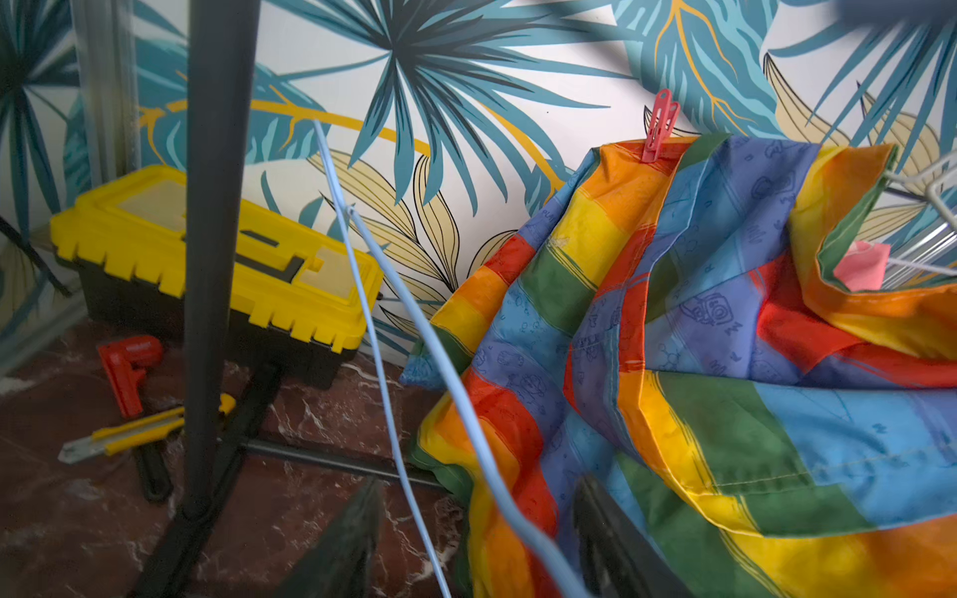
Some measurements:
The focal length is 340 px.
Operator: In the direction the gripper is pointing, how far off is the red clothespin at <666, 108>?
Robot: It's 0.265 m.
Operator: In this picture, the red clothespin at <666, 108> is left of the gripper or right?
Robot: My answer: right.
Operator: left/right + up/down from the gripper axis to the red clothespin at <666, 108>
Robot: Shift 0.163 m to the right and 0.094 m up.
